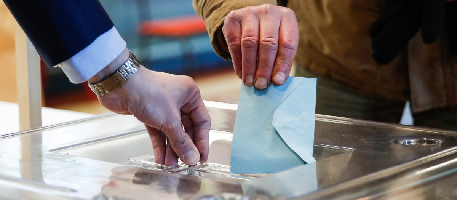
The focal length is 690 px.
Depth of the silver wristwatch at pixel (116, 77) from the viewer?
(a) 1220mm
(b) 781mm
b
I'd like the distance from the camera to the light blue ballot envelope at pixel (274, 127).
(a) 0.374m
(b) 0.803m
b
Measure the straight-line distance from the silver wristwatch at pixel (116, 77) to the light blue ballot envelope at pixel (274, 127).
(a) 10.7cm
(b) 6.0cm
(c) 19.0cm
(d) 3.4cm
c
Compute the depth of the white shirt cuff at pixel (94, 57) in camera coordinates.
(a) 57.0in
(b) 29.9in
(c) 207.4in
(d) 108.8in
b
